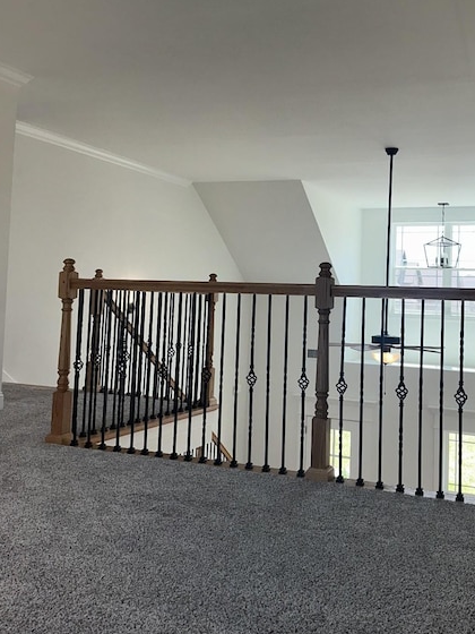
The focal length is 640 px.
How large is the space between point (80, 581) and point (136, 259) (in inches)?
228

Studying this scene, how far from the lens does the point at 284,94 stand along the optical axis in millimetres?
4617

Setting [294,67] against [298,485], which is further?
[294,67]

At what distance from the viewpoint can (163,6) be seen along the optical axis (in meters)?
3.25

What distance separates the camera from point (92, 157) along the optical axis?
6.87 metres

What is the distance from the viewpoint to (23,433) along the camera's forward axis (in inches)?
162

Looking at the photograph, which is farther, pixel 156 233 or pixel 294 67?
pixel 156 233

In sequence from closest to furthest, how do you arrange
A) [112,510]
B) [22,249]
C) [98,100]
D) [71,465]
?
[112,510] → [71,465] → [98,100] → [22,249]

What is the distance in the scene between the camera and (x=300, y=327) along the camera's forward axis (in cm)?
975

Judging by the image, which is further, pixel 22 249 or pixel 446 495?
pixel 22 249

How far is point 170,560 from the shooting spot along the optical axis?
2272mm

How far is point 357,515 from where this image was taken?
271 cm

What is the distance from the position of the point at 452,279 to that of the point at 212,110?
5799 millimetres

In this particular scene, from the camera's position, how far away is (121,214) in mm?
7390

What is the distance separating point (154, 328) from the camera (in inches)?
295

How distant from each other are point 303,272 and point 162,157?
3.19 m

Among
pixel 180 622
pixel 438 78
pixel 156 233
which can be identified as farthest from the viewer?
pixel 156 233

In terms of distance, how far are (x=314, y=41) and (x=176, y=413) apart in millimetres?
2630

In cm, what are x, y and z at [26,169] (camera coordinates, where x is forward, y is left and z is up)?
(608, 198, 139)

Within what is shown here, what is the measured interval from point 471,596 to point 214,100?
3874 mm

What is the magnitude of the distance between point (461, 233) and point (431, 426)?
9.69ft

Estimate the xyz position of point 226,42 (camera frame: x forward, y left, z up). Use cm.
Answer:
(369, 7, 163)

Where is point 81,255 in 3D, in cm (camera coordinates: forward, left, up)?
(685, 163, 66)
